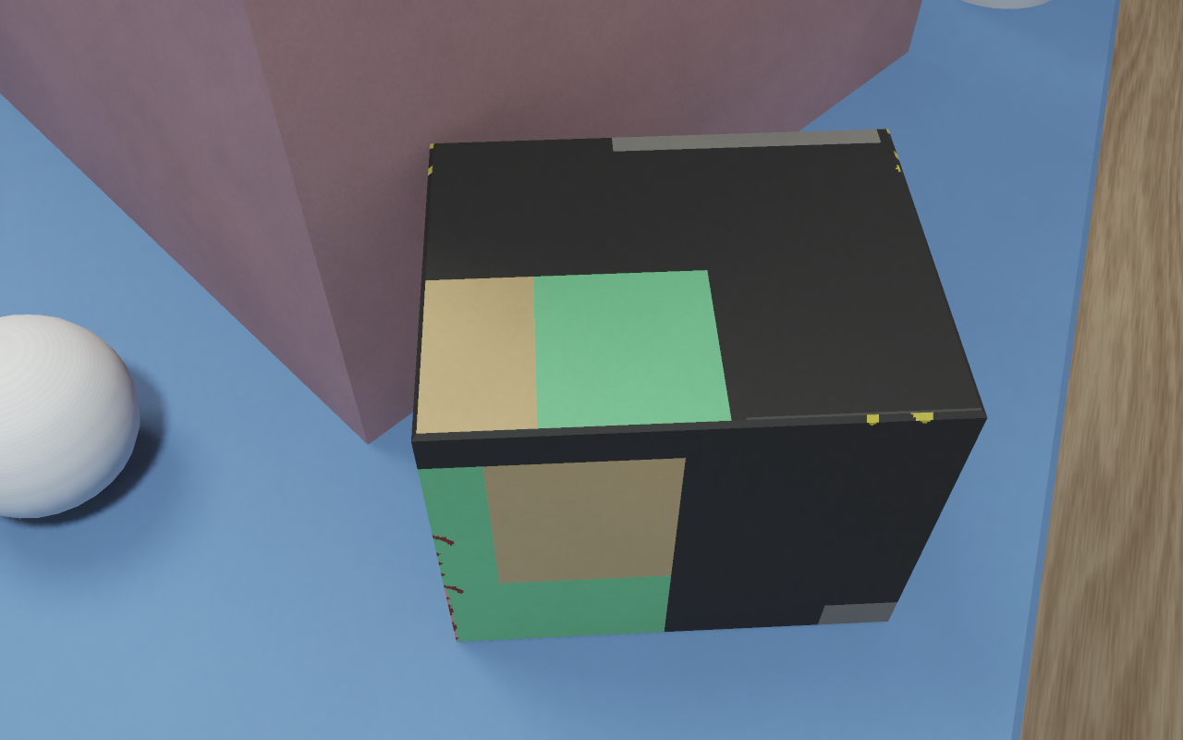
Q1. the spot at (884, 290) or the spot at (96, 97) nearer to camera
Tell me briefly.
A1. The spot at (884, 290), I think.

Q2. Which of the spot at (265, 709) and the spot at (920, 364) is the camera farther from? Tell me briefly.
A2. The farther one is the spot at (265, 709).

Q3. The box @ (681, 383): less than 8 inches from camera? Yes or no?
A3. Yes

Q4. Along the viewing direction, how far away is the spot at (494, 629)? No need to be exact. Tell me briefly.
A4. The spot at (494, 629) sits about 8 inches away.

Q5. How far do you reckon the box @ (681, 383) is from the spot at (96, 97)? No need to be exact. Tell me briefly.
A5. Roughly 6 inches in a straight line.

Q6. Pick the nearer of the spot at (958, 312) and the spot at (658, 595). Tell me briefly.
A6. Going with the spot at (658, 595).

